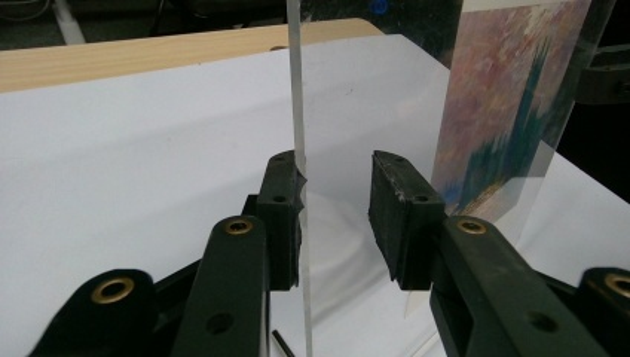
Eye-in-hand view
Which of the point at x=266, y=226 and the point at x=495, y=109 is the camera farther from? Tell me briefly. Answer: The point at x=495, y=109 is further.
Quick one: depth of the point at x=360, y=130? Round it. Tell me briefly. Answer: I'd estimate 10 cm.
I'd like to know which is nearer the camera: the point at x=116, y=39 or the point at x=409, y=177. Tell me briefly. Answer: the point at x=409, y=177
What's the range from the camera to the point at x=78, y=197? Round it. Tell me briefly. Answer: About 26 cm from the camera.
depth of the point at x=130, y=189
Round it. Tell me briefly. Answer: It's about 27 cm away.
Measure the point at x=130, y=189 to the point at x=266, y=226, straight line. Round it. Tell me briefly. Answer: The distance is about 24 cm.
